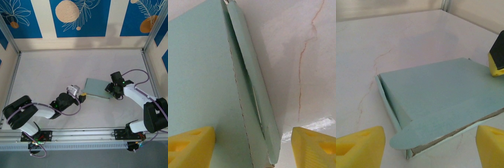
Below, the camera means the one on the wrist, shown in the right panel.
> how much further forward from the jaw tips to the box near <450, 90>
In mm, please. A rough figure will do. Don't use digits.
one hundred ten millimetres
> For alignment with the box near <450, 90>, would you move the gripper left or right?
right
